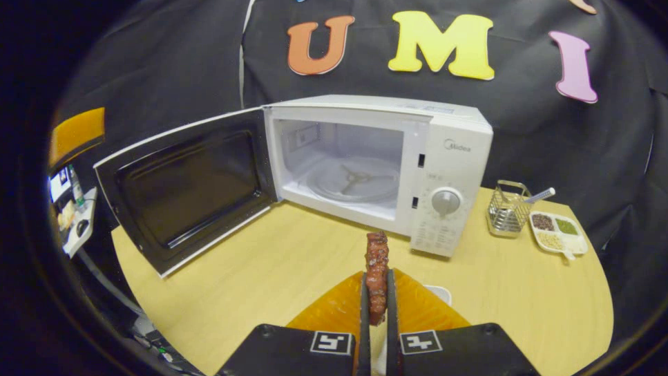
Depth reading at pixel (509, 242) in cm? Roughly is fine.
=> 34 cm.
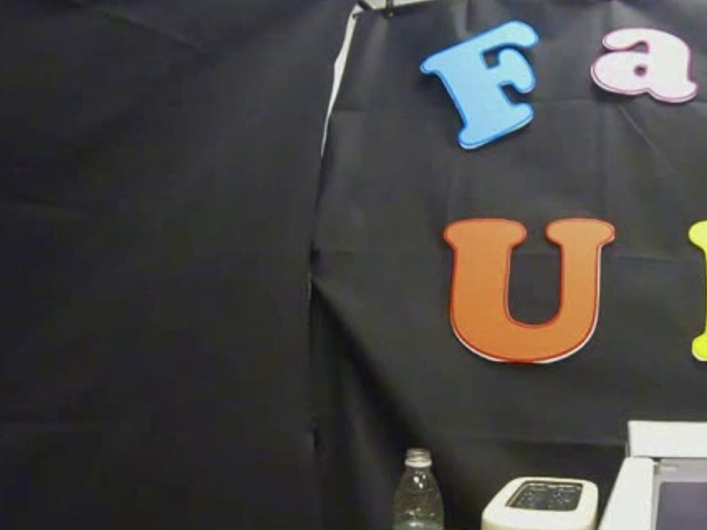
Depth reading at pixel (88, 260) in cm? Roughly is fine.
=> 68 cm.
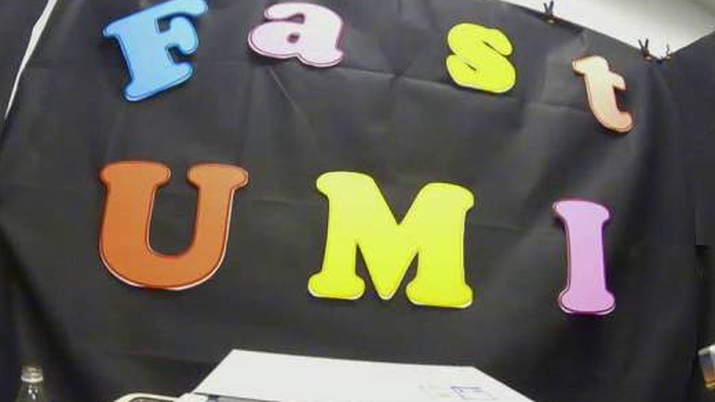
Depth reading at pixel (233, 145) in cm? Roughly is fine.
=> 85 cm.
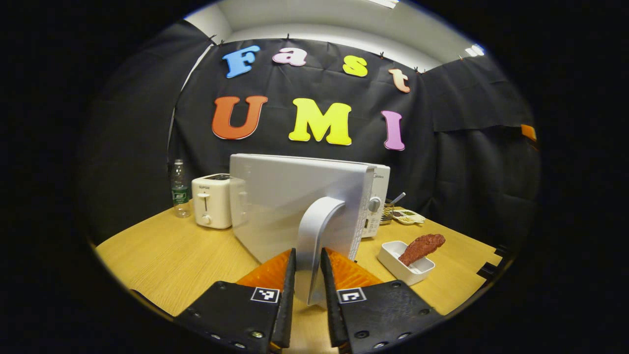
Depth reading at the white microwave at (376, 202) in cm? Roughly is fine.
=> 37 cm.
